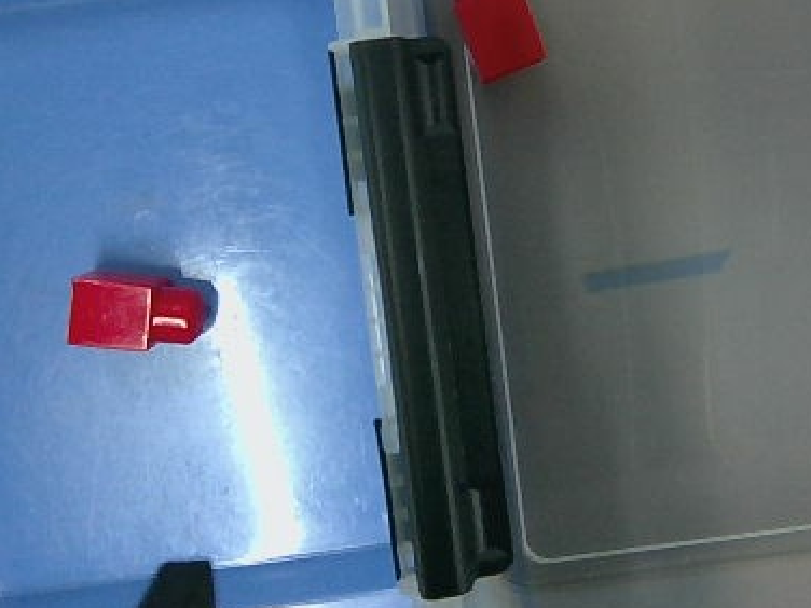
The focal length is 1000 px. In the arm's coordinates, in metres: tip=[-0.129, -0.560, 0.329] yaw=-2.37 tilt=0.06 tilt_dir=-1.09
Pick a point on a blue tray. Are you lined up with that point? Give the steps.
Blue tray: pixel (52, 108)
Where the gripper would land: (480, 359)
Error right in the picture ≈ -0.196 m
Error up in the picture ≈ 0.092 m
Picture right, in the arm's axes = (cos(yaw), sin(yaw)) = (cos(-2.37), sin(-2.37)) = (-0.717, -0.697)
Picture up, in the arm's axes = (-sin(yaw), cos(yaw)) = (0.697, -0.717)
Move = error right × picture right + error up × picture up = -0.196 × (-0.717, -0.697) + 0.092 × (0.697, -0.717) = (0.205, 0.071) m
Goal = tip + move = (-0.129, -0.560) + (0.205, 0.071) = (0.076, -0.489) m
Length of the move = √(0.205² + 0.071²) = 0.217 m
Lined up (within 0.02 m)? 0.217 ≥ 0.02, so no
